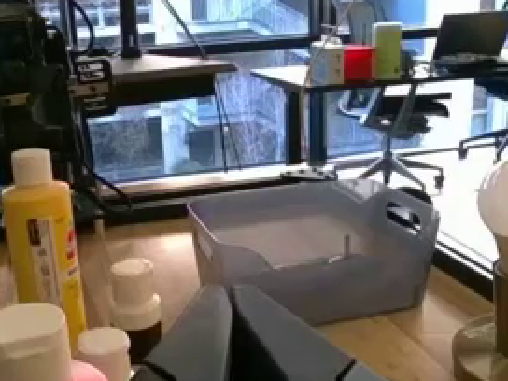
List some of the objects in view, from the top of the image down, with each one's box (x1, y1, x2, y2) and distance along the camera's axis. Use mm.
1. black office chair: [338, 86, 448, 190]; 3391 mm
2. gray plastic bin: [189, 179, 439, 325]; 600 mm
3. black paint bottle: [110, 258, 162, 364]; 385 mm

